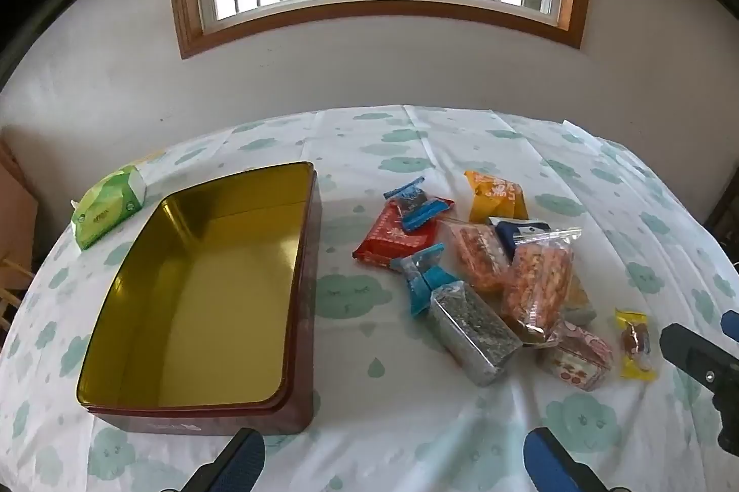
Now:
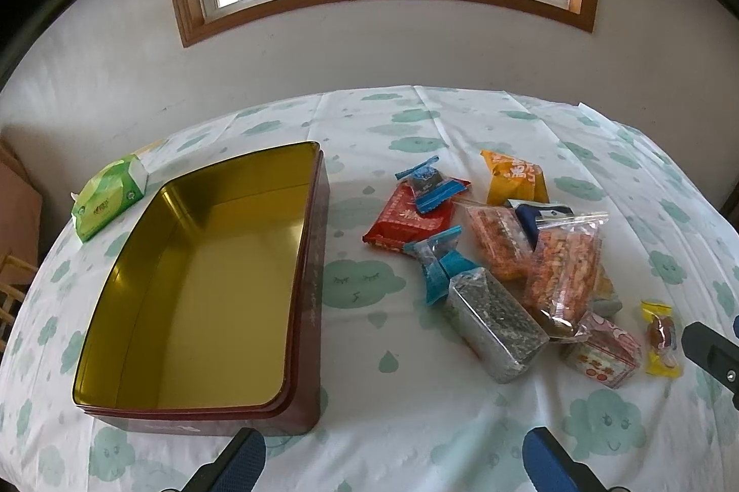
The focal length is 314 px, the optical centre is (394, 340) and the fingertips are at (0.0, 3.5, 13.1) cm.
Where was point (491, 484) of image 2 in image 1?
[472, 479]
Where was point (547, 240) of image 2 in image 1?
[522, 255]
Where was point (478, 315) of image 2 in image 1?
[457, 323]
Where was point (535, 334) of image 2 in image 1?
[509, 340]
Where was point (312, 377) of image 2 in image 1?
[306, 381]
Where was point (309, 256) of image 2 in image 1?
[304, 269]
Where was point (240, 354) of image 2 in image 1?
[238, 359]
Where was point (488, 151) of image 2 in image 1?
[472, 171]
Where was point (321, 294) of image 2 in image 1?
[315, 305]
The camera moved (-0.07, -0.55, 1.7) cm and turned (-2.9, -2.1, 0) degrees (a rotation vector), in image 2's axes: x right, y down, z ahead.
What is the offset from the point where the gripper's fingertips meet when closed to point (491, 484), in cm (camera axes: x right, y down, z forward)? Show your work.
Same point in image 1: (472, 479)
Lens distortion: too large to triangulate
Depth by eye ≈ 15.1 cm
Right of the camera ≈ 5.2 cm
Down from the camera ≈ 7.7 cm
Offset = (right, down, depth) - fingertips = (5.2, 7.7, 15.1) - (0.0, 3.5, 13.1) = (5.2, 4.2, 2.0) cm
Between the fingers? no
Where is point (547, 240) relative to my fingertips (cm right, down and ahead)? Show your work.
Same point in image 1: (522, 255)
Lens distortion: too large to triangulate
Depth by eye ≈ 18.4 cm
Right of the camera ≈ 10.1 cm
Down from the camera ≈ -6.7 cm
Offset = (right, down, depth) - fingertips = (10.1, -6.7, 18.4) - (0.0, 3.5, 13.1) = (10.1, -10.2, 5.3) cm
Between the fingers? no
